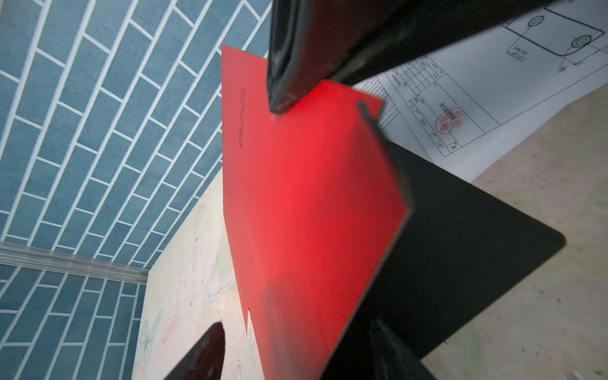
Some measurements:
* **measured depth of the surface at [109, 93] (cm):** 38.9
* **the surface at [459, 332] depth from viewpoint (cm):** 13.1
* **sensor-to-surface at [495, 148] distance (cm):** 15.3
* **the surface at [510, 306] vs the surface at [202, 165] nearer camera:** surface at [510, 306]
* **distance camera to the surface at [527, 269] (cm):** 12.0
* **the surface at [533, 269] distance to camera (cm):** 11.9
